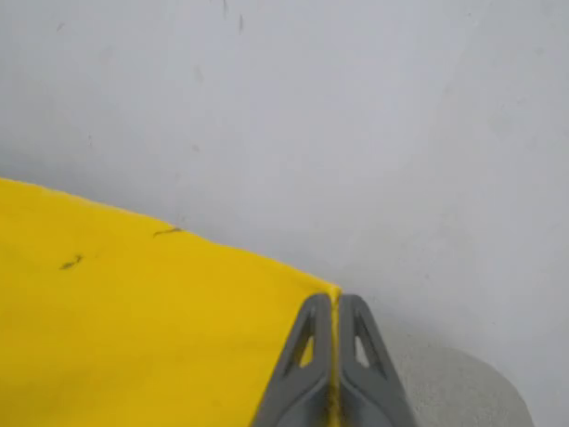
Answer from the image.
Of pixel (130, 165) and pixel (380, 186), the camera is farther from pixel (130, 165).
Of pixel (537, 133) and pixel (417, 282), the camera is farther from pixel (417, 282).
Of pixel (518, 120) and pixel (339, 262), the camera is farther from pixel (339, 262).
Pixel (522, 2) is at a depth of 384 mm.
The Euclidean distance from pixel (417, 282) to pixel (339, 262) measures 104 mm.
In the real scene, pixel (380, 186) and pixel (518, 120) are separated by 153 mm, point to point.
